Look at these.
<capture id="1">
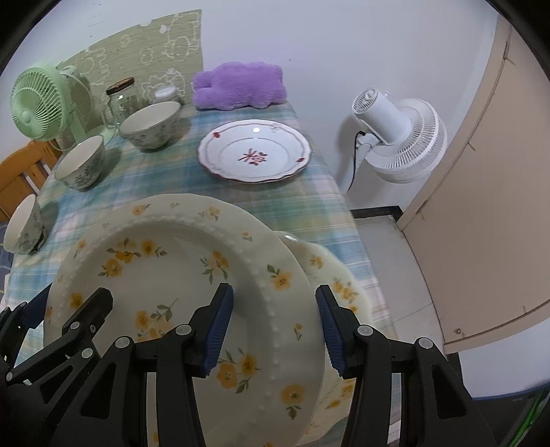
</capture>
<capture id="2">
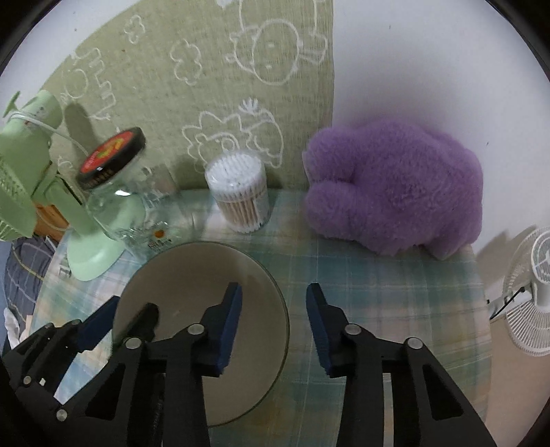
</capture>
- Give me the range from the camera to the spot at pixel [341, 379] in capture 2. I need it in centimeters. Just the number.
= 13.9
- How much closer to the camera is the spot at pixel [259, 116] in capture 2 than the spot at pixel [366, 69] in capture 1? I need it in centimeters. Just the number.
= 24.4
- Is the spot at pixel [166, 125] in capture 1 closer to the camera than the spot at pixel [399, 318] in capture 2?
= No
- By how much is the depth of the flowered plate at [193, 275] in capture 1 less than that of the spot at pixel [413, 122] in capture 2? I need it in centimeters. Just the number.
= 3.6
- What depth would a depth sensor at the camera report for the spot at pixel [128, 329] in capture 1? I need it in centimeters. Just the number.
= 11.4
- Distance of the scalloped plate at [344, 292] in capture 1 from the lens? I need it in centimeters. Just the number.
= 19.4
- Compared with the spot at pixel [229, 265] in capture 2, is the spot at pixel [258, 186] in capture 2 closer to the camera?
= No
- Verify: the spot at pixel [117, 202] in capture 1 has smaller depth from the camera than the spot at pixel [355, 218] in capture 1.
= Yes
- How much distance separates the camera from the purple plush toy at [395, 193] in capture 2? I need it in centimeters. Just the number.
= 15.8
